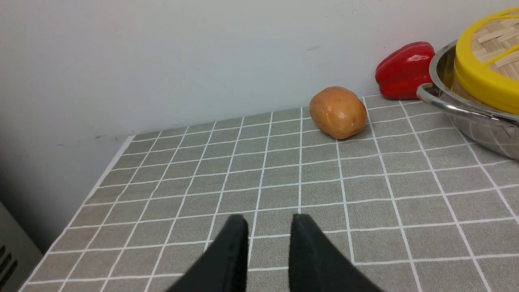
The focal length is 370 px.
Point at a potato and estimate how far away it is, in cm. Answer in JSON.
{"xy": [338, 111], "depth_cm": 45.7}
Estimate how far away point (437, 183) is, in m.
0.379
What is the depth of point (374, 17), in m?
0.510
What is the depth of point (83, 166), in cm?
66.2
